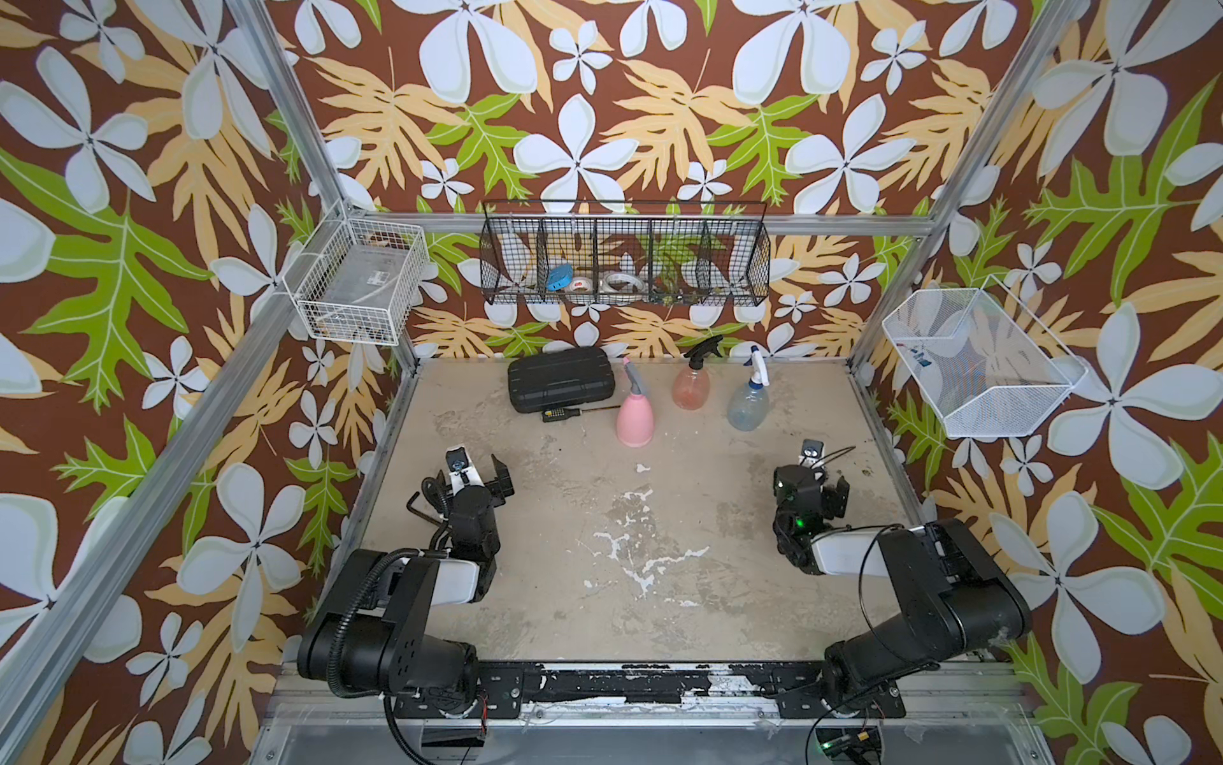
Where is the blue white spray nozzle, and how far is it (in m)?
(758, 363), 0.989 m
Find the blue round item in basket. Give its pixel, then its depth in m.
(558, 277), 0.968 m
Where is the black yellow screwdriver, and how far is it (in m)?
(548, 414), 1.092 m
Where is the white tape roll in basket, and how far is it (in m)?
(618, 282), 1.002 m
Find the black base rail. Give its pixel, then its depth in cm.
(479, 693), 75.0 cm
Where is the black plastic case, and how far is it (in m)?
(556, 378), 1.118 m
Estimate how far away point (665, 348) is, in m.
1.248
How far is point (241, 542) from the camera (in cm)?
68.9
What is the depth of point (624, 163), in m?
0.877
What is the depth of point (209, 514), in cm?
63.1
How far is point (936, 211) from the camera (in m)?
0.937
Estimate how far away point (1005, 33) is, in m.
0.729
